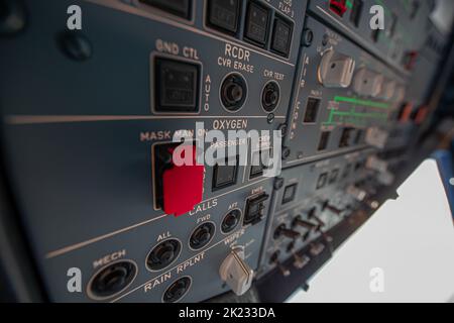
The estimated depth of the red switch guard located at (183, 187) from the camera is 8.0cm.
The black plastic switch housing located at (176, 86) sits 7.8cm from the camera.
Tip to tip, the red switch guard located at (183, 187) measures about 2.7cm.
Side to side, the width of the red switch guard located at (183, 187) is about 1.6cm.
The real-world width of the black plastic switch housing located at (176, 86) is close to 2.0cm.
Relative to the camera, the panel screw located at (76, 45) sits at a depth of 5.7cm.
